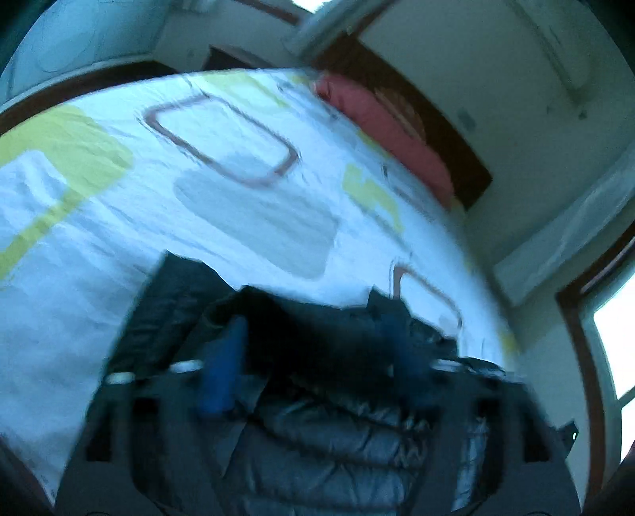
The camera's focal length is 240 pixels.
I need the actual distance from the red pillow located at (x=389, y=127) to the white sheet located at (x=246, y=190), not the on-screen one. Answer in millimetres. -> That's roughly 929 millimetres.
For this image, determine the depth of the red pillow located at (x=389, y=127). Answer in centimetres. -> Its depth is about 94.2 centimetres.
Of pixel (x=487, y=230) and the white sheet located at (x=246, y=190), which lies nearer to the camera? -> The white sheet located at (x=246, y=190) is nearer.
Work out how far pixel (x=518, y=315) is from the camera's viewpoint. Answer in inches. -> The camera is 31.1 inches from pixel (x=518, y=315).
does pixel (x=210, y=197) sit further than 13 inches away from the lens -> No
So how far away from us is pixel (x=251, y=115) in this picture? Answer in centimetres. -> 39.5 centimetres or so.
